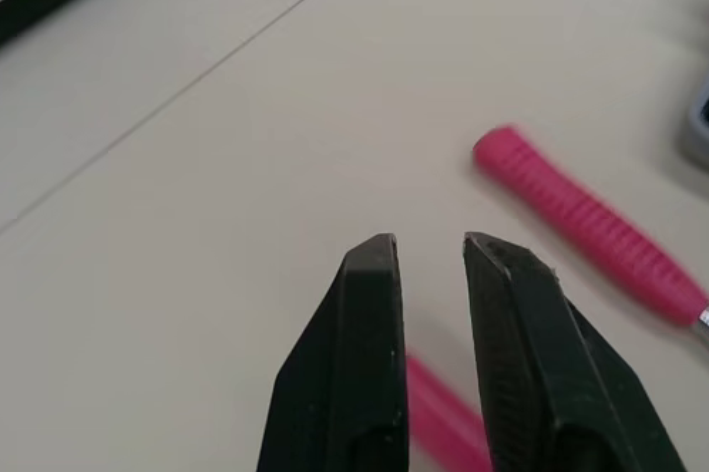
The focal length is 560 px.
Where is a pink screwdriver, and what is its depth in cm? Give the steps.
Location: (629, 259)
Opposite edges: (648, 306), (679, 267)
Apparent size = √((679 - 648)² + (306 - 267)²) = 50 px
Actual size ≈ 1.7 cm
Distance = focal length × actual size / apparent size = 560 × 1.7 / 50 = 19.0 cm
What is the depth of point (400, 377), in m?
0.061
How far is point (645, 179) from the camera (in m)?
0.226
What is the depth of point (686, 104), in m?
0.244
